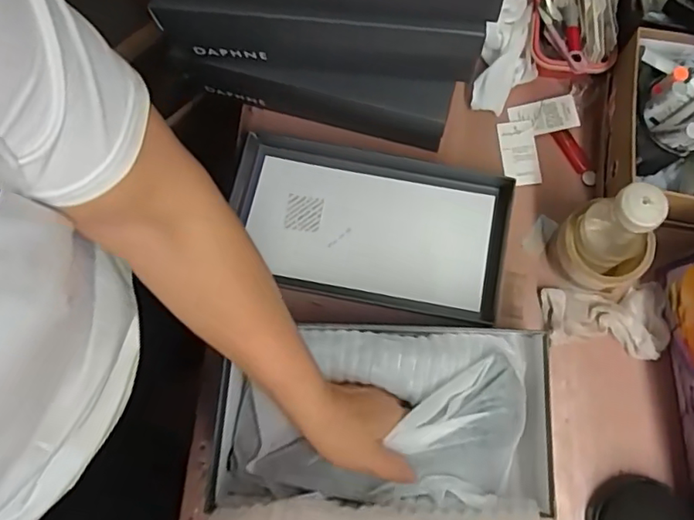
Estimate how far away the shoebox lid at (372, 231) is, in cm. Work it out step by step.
Opposite edges: (229, 200), (504, 249)
True span ≈ 31.3 cm
Apparent span = √((504 - 229)² + (249 - 200)²) = 279 px
Focal length ≈ 560 px
Distance = focal length × true span / apparent span = 560 × 31.3 / 279 = 62.8 cm
